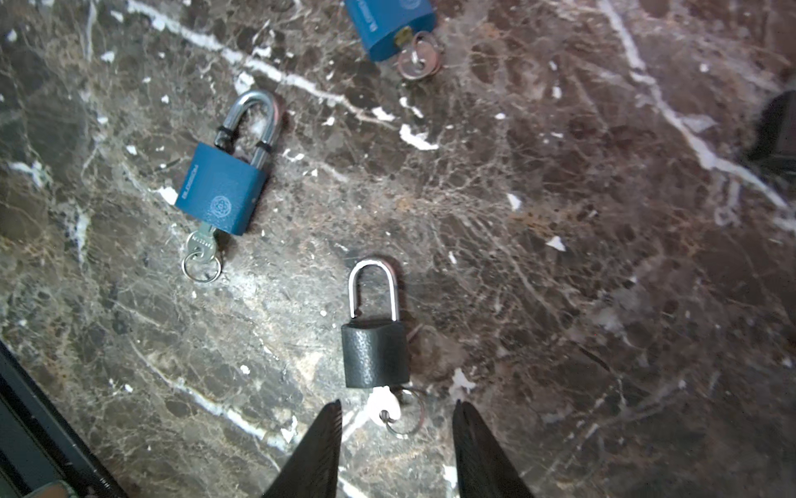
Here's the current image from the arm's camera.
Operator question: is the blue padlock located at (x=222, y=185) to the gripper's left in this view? yes
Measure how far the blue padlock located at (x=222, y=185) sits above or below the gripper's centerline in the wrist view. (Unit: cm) up 5.5
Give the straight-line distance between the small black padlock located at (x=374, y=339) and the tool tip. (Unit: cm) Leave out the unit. 4.1
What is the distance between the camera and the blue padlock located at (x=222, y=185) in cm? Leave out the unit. 14.0
